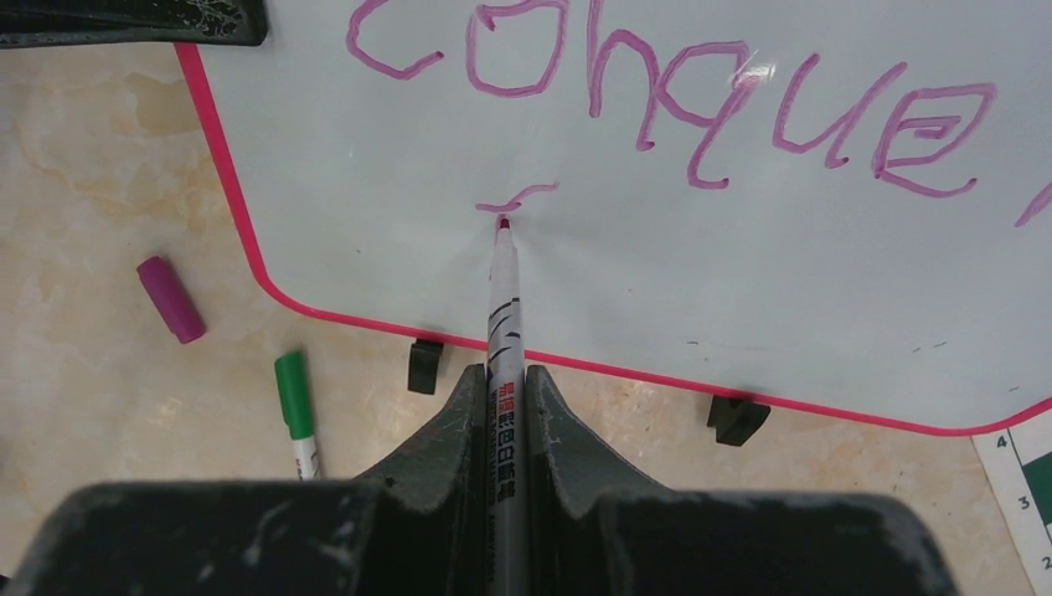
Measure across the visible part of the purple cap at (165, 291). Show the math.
True size ≈ 4.3 cm
Edges: (147, 259), (194, 340)
Size in the image = √((194 − 147)² + (340 − 259)²) = 94 px
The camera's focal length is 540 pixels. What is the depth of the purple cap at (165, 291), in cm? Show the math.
Depth = focal length × true size ÷ size in the image = 540 × 4.3 ÷ 94 = 24.7 cm
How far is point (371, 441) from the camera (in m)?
0.270
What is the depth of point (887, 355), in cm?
21.2
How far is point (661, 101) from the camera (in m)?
0.139
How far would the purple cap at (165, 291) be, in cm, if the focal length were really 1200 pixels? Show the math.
Depth = focal length × true size ÷ size in the image = 1200 × 4.3 ÷ 94 = 54.9 cm
